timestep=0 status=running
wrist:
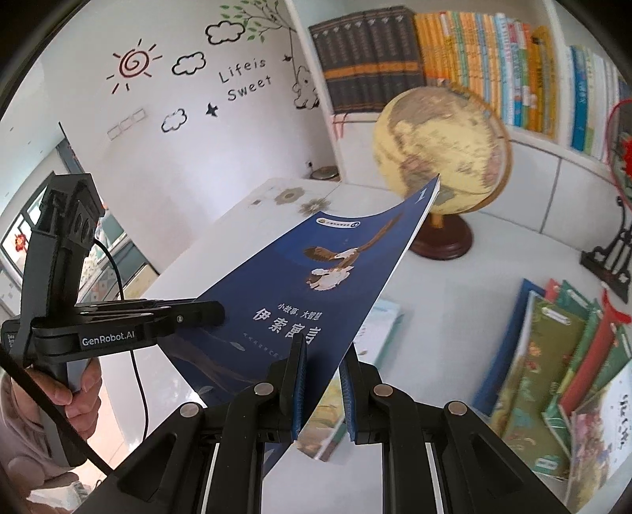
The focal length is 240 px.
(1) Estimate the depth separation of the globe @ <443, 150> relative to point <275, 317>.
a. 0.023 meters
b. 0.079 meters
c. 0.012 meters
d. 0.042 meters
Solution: d
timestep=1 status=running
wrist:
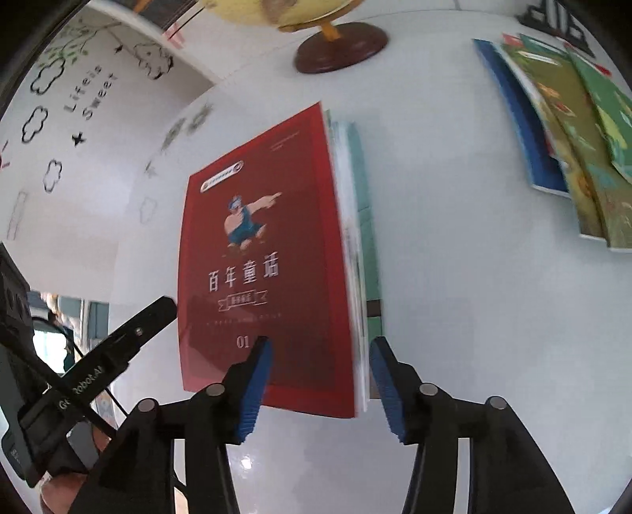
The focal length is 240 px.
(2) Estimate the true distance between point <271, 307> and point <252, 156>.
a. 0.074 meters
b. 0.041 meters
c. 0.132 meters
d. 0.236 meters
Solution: c
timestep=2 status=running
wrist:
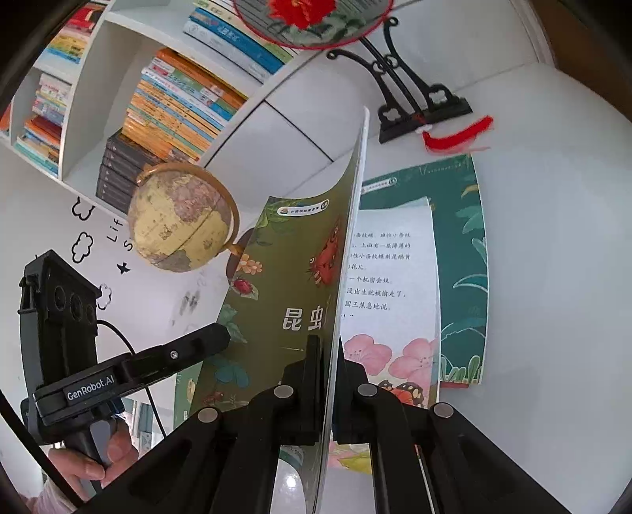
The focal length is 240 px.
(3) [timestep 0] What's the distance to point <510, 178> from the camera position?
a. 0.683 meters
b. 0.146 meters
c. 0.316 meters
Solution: c
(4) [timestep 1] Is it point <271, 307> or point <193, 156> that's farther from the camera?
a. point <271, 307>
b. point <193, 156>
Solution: b
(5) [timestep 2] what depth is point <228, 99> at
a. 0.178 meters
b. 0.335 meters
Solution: b
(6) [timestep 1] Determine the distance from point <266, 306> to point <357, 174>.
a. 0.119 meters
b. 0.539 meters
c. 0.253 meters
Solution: a
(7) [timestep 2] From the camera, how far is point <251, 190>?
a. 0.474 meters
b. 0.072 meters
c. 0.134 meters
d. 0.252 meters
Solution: a
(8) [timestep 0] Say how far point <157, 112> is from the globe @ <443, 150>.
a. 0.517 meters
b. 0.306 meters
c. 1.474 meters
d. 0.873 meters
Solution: c
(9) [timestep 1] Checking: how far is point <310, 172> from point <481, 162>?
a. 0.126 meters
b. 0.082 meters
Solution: a
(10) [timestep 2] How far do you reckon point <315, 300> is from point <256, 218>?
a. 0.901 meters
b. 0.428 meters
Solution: b
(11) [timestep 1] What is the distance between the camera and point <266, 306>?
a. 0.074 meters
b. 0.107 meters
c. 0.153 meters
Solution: c
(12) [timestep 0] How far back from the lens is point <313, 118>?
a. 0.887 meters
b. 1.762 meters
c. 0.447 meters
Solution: b
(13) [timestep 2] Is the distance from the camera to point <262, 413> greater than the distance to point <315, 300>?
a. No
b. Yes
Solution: a
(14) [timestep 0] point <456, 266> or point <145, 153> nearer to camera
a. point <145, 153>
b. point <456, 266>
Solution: b
